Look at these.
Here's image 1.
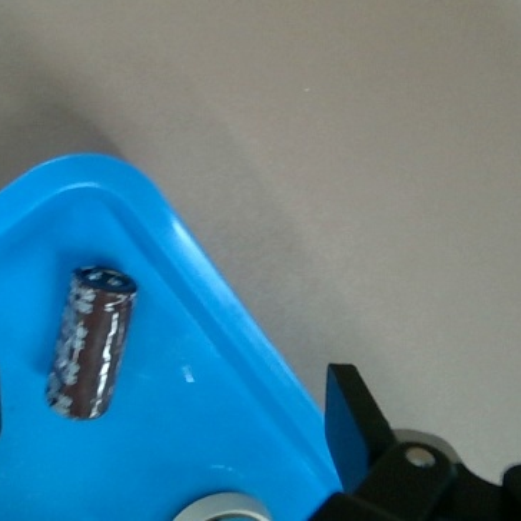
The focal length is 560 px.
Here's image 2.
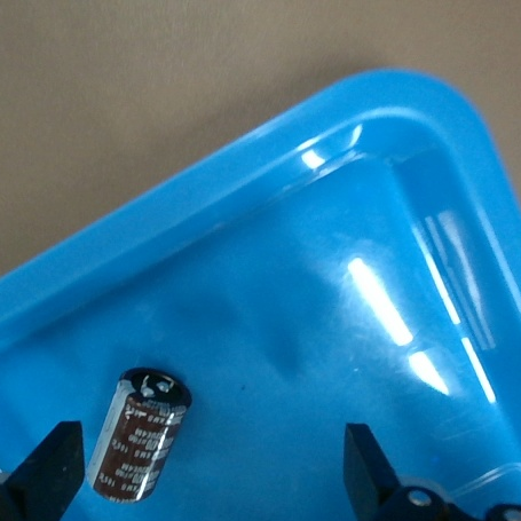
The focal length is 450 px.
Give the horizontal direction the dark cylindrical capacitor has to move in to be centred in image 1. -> Right.
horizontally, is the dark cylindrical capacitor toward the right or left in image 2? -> Left.
